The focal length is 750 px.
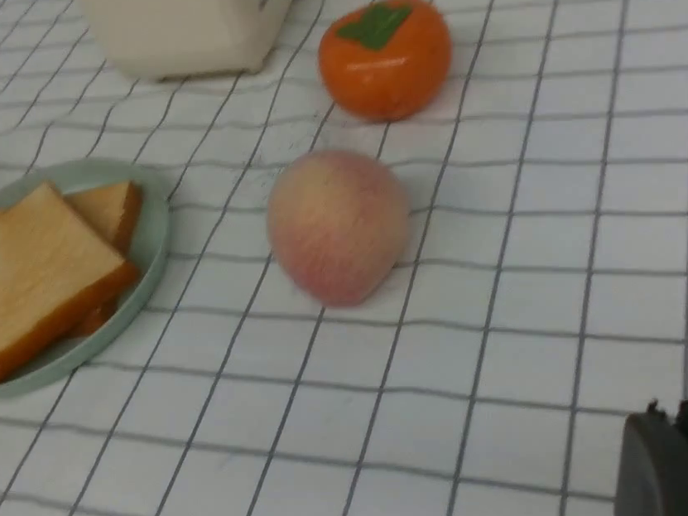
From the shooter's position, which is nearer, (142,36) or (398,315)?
(398,315)

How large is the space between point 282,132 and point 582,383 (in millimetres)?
283

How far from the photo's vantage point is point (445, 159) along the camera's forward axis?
0.472m

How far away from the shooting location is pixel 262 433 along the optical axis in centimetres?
38.2

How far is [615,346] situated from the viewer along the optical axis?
35.6 cm

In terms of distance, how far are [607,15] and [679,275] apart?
0.227 m

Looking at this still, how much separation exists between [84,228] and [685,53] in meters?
0.390

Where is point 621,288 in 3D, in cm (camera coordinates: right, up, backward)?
(14.1, -1.6, -37.6)

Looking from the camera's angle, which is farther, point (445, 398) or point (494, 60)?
point (494, 60)

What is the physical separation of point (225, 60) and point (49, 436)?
29.5cm

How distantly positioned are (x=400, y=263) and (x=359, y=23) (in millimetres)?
166

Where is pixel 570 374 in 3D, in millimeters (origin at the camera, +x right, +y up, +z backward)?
(108, -56, -353)

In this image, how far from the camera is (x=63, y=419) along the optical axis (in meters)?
0.426

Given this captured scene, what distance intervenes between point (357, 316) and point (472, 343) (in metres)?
0.068

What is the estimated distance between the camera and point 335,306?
42.1 cm

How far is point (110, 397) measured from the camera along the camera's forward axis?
427 mm

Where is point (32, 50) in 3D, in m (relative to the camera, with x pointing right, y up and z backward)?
(-0.291, 0.194, -0.729)

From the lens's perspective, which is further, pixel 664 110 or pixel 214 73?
pixel 214 73

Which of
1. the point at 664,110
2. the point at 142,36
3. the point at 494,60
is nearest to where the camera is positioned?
the point at 664,110

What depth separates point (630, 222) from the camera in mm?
401

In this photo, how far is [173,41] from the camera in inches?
22.20

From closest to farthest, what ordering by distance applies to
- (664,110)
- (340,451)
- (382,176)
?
(340,451), (382,176), (664,110)

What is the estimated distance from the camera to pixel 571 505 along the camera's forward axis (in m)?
0.313
